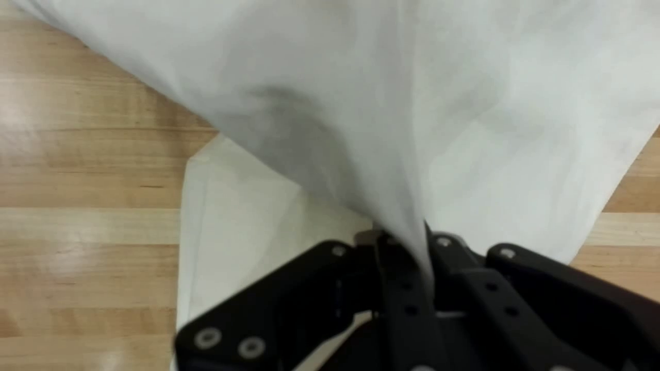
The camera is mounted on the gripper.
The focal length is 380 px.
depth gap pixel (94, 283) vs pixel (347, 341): 16.3 cm
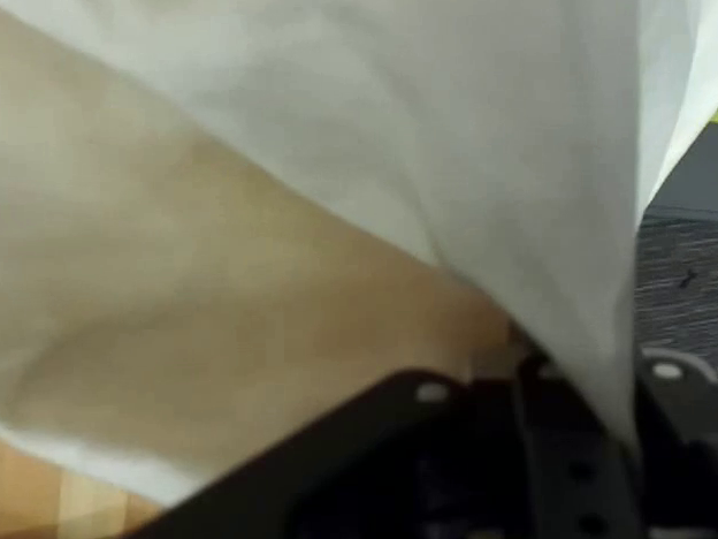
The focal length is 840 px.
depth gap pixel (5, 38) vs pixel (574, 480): 11.7 cm
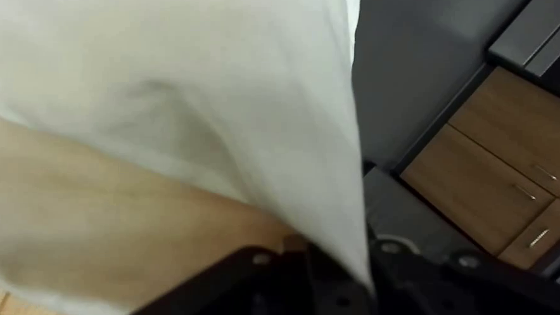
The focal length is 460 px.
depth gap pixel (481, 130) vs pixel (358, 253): 199.4 cm
